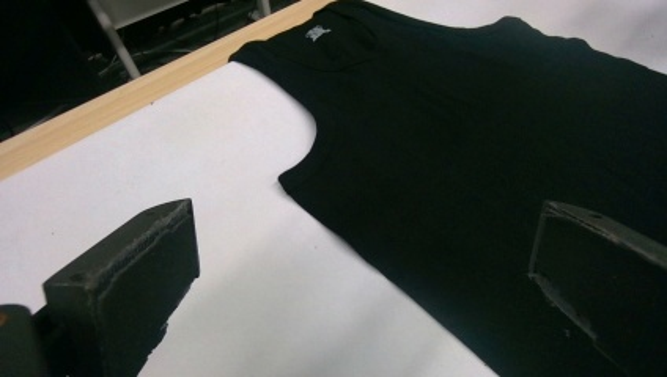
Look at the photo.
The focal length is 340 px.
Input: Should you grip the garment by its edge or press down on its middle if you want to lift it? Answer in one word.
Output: Edge
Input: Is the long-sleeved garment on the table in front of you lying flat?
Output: It is lying mostly flat, but it is sleeveless rather than long-sleeved.
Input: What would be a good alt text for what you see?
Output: A dark sleeveless top lies spread on a white surface with a wooden edge, between two dark gripper fingers.
Input: What margin of depth does the spot at pixel (356, 52) have over the spot at pixel (261, 248)? (Unit: millimetres) Leave out the unit.
Output: 146
